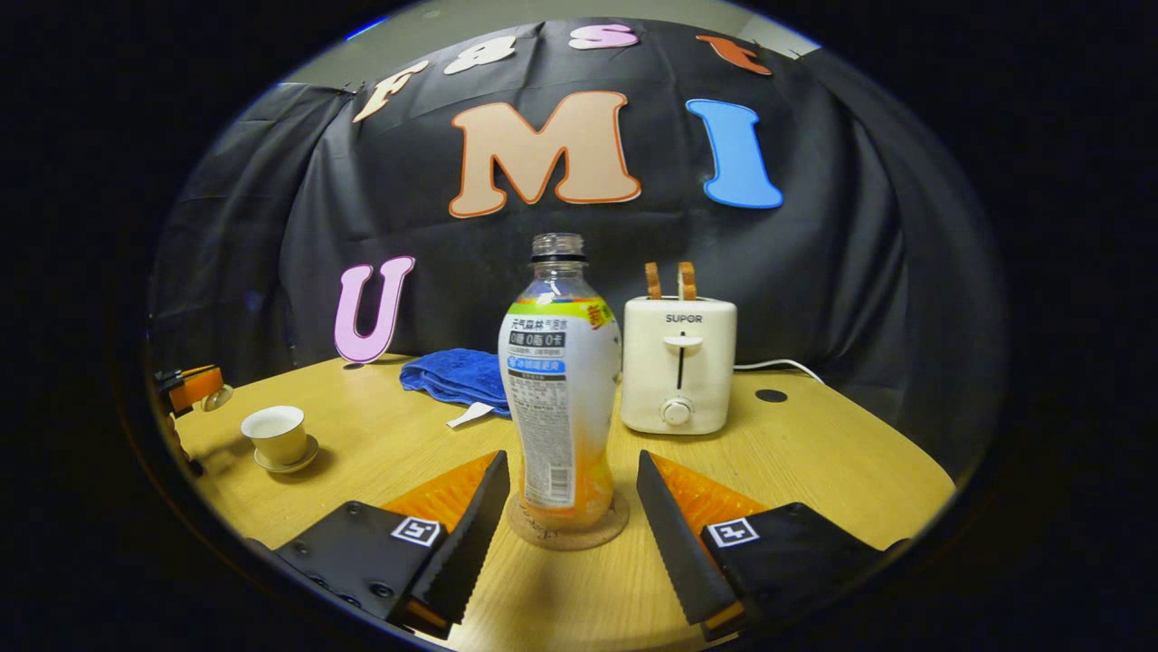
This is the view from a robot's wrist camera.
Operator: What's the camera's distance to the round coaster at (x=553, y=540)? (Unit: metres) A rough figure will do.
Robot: about 0.15 metres
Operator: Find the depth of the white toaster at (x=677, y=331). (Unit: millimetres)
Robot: about 272 millimetres
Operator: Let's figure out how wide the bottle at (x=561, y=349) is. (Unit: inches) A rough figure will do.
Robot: about 2 inches
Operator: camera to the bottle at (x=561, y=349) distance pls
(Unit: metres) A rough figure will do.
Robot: about 0.12 metres
